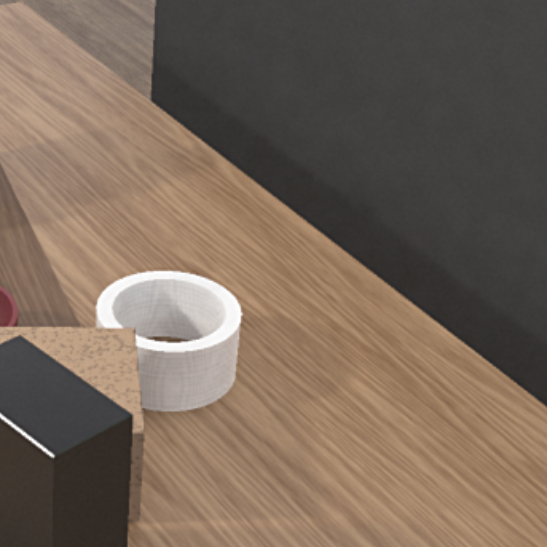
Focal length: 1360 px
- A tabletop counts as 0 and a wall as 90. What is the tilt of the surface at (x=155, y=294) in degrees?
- ~90 deg
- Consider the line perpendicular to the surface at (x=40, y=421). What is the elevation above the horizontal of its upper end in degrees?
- ~90 deg
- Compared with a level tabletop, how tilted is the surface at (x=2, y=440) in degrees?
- ~90 deg
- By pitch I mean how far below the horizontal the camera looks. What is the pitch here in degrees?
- ~32 deg
